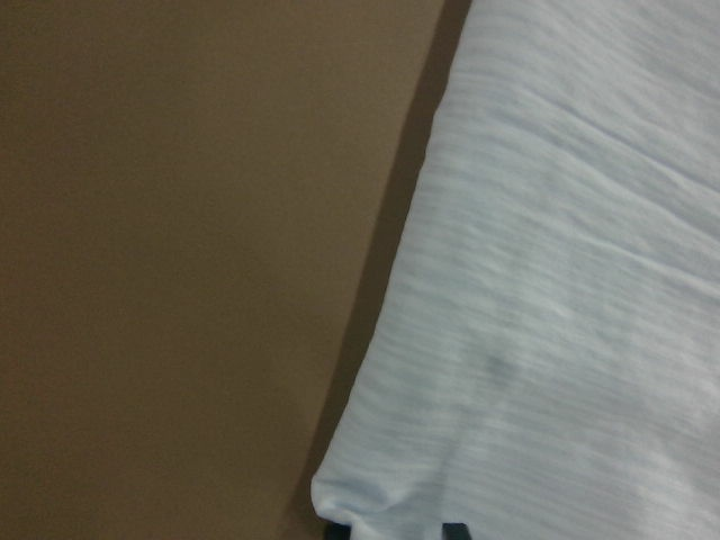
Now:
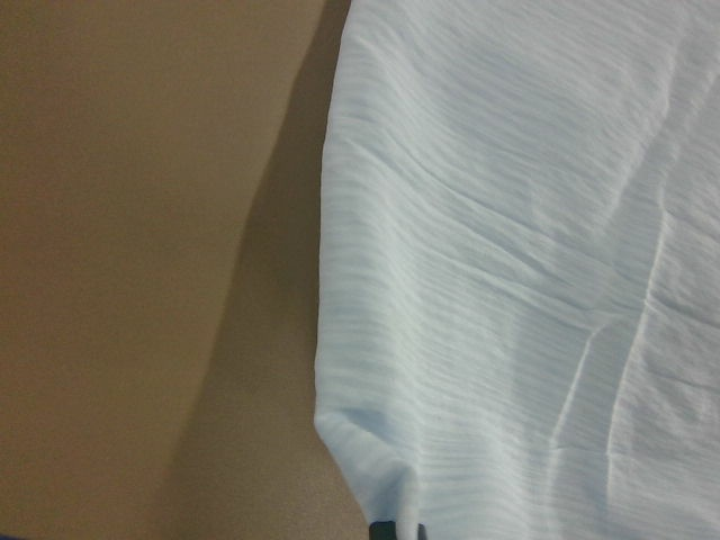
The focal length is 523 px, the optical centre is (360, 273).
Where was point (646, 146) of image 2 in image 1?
out of view
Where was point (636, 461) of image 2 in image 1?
out of view
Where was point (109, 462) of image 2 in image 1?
out of view
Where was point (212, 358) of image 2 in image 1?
[319, 403]
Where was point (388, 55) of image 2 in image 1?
out of view
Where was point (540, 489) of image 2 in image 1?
out of view
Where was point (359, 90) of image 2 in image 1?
[513, 26]
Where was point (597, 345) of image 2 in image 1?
out of view
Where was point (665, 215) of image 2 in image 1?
out of view
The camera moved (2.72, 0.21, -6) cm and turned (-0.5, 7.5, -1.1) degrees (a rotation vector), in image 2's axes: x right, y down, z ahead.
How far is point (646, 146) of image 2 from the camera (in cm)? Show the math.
In image 1: out of view, so can't triangulate
Depth ≈ 26.1 cm
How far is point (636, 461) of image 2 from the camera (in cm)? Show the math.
In image 1: out of view, so can't triangulate
Depth ≈ 26.6 cm
